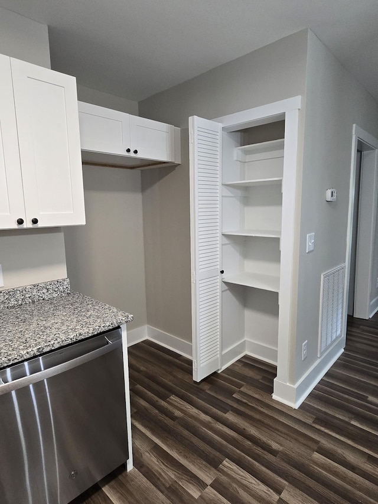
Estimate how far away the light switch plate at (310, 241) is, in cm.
230.1
